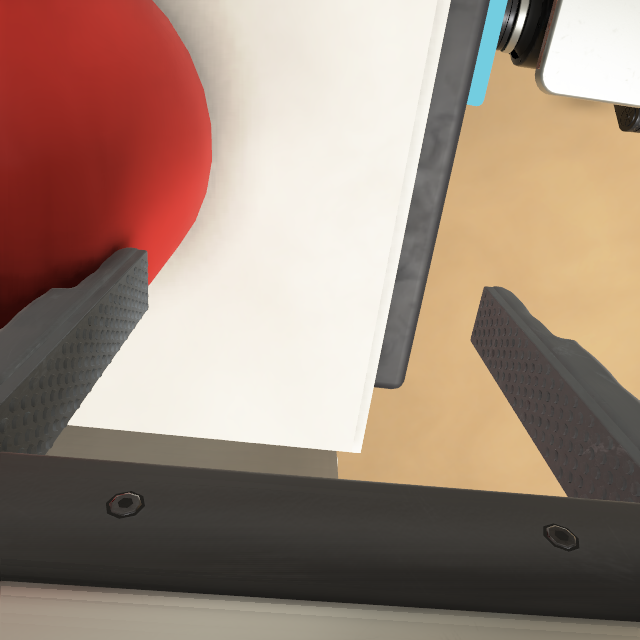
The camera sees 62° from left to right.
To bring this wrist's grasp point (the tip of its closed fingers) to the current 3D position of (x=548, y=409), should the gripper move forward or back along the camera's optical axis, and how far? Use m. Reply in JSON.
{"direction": "back", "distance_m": 0.061}

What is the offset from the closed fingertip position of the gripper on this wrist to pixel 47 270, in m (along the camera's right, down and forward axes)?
(-0.077, -0.005, -0.053)

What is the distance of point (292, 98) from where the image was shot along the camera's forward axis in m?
0.38

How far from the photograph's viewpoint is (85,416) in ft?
1.60

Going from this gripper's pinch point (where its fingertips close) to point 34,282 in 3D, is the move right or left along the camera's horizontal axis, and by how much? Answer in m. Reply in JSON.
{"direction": "left", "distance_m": 0.079}

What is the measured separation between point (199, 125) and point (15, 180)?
0.646 feet

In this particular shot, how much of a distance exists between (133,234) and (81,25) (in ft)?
0.24

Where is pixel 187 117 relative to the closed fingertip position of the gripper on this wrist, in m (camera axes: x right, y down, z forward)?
(-0.070, -0.100, 0.080)

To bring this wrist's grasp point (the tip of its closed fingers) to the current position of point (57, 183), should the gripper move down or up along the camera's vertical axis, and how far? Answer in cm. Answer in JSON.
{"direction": "up", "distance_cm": 3.0}

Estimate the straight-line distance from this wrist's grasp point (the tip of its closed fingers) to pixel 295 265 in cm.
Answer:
22.7

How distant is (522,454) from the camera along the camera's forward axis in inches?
67.62

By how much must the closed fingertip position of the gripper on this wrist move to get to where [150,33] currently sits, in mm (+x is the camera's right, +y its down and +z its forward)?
(-80, -129, 50)

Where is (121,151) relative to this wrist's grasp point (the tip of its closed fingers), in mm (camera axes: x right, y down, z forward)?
(-69, -51, -18)

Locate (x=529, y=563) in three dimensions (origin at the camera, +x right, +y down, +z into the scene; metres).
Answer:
(0.027, 0.031, 0.068)

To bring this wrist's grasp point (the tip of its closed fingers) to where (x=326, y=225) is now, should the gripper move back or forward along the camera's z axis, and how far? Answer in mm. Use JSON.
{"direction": "forward", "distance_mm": 211}

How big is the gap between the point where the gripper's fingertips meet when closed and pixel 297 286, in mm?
233

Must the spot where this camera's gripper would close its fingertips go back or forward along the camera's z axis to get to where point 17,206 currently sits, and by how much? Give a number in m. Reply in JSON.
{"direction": "back", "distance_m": 0.068}

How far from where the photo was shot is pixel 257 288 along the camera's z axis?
17.31 inches

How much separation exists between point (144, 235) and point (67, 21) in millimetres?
83

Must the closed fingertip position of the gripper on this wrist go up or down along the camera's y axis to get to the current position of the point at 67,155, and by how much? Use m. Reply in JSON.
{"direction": "up", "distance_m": 0.039}
